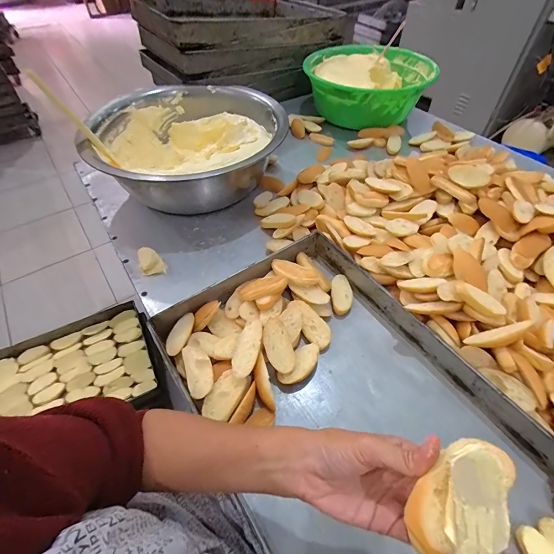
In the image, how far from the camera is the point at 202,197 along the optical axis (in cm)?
70.0

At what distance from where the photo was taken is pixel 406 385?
504 mm

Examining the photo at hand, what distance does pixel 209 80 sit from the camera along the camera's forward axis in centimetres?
101.9

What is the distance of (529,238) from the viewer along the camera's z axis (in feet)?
2.034

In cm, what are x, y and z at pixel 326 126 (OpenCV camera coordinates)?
(16.4, -49.6, 105.1)

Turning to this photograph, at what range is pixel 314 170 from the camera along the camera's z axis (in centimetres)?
80.5

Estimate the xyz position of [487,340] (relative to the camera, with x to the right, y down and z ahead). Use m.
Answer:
(0.300, 0.090, 0.456)

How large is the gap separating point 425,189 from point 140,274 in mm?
652

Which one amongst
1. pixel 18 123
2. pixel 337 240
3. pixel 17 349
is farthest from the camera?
pixel 18 123

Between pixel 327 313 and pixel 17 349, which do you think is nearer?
pixel 327 313

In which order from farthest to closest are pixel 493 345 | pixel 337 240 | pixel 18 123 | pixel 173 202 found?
pixel 18 123
pixel 173 202
pixel 337 240
pixel 493 345

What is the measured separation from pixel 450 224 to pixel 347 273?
0.864 feet

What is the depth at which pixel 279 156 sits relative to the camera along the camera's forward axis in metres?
0.962

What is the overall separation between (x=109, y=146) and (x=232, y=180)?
357 mm

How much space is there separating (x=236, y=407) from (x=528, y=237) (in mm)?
628

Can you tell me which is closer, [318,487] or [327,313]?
[318,487]

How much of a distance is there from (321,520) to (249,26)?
1.221 meters

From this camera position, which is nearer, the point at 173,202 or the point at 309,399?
the point at 309,399

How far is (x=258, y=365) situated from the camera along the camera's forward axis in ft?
1.586

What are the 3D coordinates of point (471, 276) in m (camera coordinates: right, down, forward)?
(0.334, 0.000, 0.549)

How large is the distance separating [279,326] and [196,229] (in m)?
0.353

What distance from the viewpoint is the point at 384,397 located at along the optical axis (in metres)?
0.494

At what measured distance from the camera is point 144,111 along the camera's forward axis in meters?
0.856
